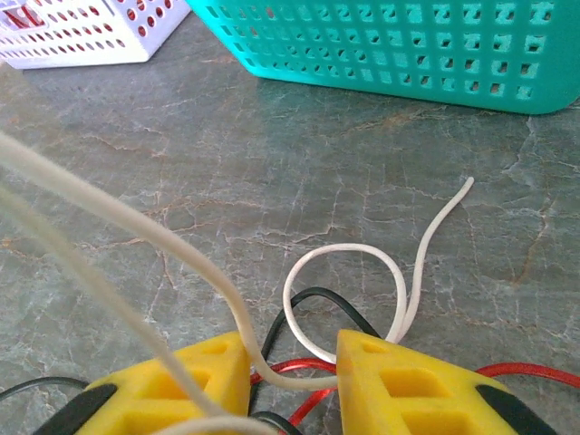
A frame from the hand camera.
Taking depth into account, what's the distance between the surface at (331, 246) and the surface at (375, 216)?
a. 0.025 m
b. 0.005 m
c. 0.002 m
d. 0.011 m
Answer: a
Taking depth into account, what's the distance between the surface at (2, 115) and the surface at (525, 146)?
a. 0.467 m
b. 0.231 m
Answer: a
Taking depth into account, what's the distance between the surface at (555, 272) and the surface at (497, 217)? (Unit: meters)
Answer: 0.028 m
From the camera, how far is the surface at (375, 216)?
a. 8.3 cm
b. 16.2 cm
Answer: b
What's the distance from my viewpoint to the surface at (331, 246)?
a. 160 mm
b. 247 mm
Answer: a
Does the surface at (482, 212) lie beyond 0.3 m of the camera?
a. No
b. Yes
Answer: a
